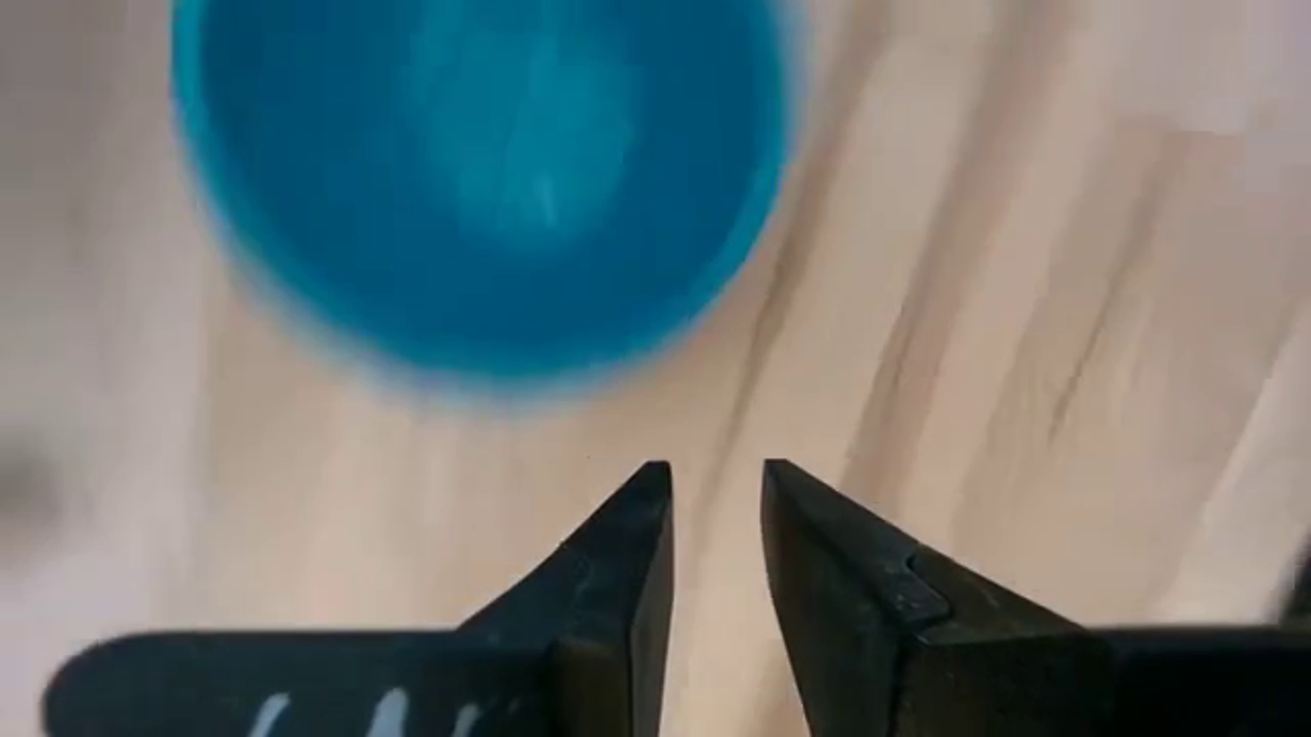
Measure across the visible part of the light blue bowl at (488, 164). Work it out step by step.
True size ~ 14.3 cm
Edges: (207, 191), (775, 191)
Size in the image = 775 - 207 = 568 px
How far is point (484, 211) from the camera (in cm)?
22.6
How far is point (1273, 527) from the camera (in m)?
0.253
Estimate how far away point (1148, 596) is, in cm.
25.8
